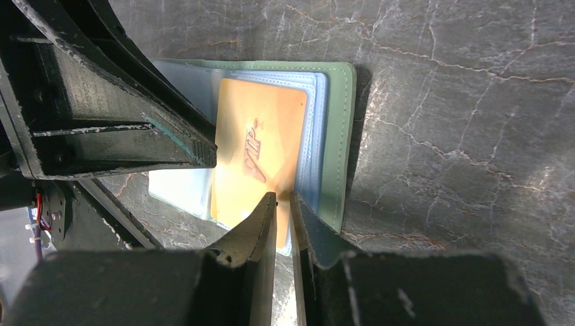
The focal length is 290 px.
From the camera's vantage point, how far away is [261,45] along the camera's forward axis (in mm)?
162

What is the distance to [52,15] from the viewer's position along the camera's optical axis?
115 millimetres

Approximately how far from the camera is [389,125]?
12.8 cm

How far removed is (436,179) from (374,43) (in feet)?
0.21

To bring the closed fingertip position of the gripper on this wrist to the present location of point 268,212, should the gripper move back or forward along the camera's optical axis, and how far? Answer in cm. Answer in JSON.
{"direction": "back", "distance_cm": 3.8}

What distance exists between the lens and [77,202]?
338mm

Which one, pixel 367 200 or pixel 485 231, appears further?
pixel 367 200

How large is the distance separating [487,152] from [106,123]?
0.17 metres

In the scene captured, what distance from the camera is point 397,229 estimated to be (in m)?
0.13

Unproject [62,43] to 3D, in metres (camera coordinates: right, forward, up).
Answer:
(-0.089, 0.116, 0.048)

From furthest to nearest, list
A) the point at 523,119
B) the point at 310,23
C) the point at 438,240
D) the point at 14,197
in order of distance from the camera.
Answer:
the point at 14,197, the point at 310,23, the point at 438,240, the point at 523,119

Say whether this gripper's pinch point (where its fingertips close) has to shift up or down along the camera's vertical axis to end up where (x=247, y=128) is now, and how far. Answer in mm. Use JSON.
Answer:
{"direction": "up", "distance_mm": 36}

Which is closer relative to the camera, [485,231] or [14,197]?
[485,231]

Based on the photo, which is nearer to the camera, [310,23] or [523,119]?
[523,119]

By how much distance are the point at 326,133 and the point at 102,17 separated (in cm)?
12.4

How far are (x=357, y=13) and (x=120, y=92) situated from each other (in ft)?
0.38

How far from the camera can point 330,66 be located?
0.13 m

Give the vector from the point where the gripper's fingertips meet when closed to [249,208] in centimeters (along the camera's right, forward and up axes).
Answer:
(-1.9, 1.8, -0.8)

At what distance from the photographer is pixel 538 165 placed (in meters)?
0.10

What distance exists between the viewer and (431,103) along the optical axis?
11.7 centimetres

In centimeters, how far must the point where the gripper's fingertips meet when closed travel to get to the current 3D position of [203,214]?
7.0

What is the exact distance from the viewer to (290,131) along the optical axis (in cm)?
14.4

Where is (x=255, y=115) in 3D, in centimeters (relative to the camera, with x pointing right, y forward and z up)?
(-1.6, 15.3, 2.6)

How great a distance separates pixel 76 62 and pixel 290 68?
9.6 centimetres

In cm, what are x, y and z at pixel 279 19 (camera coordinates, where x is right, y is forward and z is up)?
(-0.4, 15.4, 7.6)

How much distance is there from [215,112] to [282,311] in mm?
126

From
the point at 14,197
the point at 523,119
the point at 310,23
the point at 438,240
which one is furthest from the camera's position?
the point at 14,197
